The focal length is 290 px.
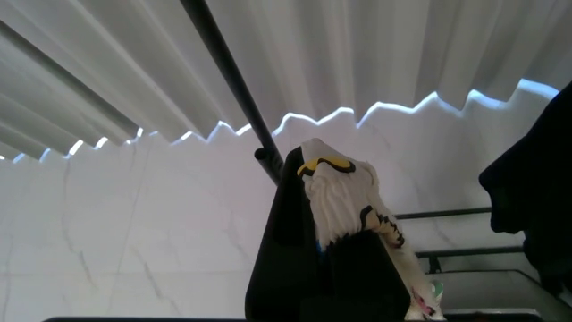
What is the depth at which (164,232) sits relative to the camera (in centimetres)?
125.7

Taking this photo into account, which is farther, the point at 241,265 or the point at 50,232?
the point at 50,232

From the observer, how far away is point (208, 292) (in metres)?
1.10

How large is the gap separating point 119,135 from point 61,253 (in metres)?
0.61

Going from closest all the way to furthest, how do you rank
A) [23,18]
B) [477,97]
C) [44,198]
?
[23,18] < [477,97] < [44,198]

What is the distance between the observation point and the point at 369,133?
4.127 ft

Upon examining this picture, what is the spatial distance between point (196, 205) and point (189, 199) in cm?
4.8

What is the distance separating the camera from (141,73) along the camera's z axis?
1128 millimetres

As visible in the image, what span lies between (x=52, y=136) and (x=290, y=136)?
123.3 cm

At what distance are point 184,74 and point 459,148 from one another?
112.9 cm

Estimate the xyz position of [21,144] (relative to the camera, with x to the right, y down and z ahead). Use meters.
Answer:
(-1.369, -0.094, 1.516)

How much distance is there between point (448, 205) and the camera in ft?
3.48

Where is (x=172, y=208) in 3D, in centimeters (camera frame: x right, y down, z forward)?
(-49.5, 20.9, 130.3)

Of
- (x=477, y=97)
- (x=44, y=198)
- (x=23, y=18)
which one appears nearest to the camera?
(x=23, y=18)

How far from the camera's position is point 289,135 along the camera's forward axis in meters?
1.35

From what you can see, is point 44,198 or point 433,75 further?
point 44,198

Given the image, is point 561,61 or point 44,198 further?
point 44,198

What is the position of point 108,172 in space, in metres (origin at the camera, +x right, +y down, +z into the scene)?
(-0.888, 0.051, 1.478)

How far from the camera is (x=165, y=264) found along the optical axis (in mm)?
1185

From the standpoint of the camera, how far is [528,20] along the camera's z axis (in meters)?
0.90

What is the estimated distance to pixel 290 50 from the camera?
105.1 cm

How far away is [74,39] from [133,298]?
97.4cm

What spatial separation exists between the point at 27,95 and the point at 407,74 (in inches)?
63.06
